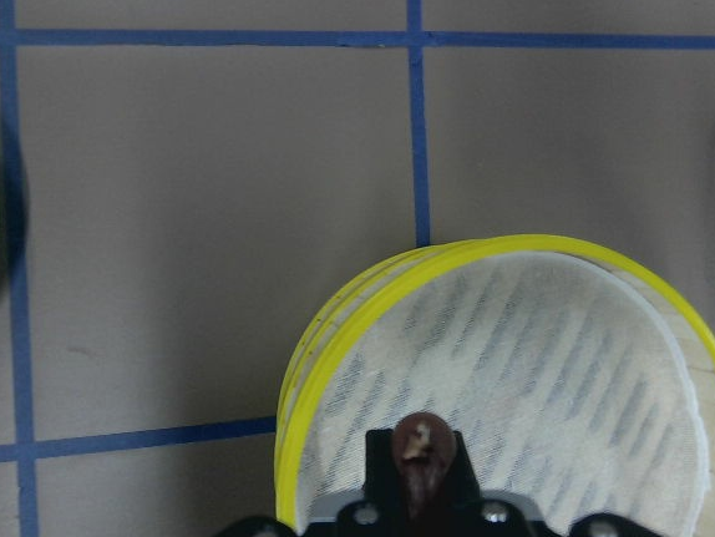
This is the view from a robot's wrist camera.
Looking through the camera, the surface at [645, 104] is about 40 cm away.
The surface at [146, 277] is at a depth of 35 cm.
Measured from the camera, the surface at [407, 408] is 28 cm away.
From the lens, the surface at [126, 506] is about 35 cm away.
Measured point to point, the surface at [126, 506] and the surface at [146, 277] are 14 cm apart.
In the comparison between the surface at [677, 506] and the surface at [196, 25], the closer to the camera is the surface at [677, 506].
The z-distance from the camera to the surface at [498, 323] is 29 cm.
